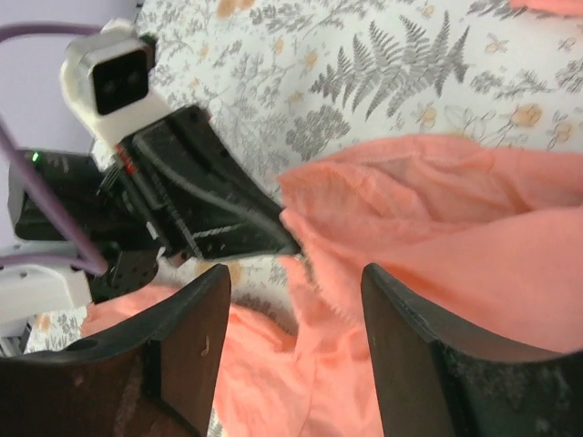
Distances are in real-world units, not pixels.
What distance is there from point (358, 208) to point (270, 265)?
112 mm

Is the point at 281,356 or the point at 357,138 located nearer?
the point at 281,356

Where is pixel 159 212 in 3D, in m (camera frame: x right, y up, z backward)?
(-0.092, 0.004, -0.276)

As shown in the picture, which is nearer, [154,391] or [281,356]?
[154,391]

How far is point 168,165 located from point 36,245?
169 mm

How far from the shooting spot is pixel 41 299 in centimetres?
32.9

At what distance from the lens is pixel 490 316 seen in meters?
0.227

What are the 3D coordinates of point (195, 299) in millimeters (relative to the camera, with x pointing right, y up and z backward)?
(-25, -21, -103)

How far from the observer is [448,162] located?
0.305 meters

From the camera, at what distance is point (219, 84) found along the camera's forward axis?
0.505m

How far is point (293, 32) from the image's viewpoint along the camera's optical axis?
445 mm

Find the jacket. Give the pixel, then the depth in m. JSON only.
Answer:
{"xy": [499, 246], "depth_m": 0.231}

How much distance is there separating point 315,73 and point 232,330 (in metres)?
0.272

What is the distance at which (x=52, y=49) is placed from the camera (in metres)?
0.686

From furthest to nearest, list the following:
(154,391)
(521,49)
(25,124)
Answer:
(25,124), (521,49), (154,391)

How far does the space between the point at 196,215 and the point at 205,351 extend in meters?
0.174

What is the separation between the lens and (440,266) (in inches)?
9.24

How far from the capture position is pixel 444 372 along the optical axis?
63 millimetres
